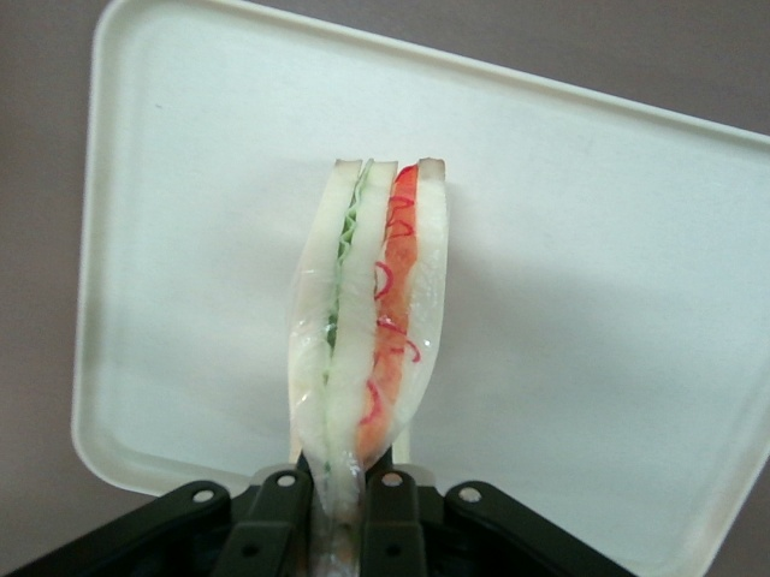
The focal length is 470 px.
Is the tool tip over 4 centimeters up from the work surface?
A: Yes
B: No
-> A: Yes
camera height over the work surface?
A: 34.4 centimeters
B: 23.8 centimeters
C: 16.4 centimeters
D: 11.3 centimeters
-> B: 23.8 centimeters
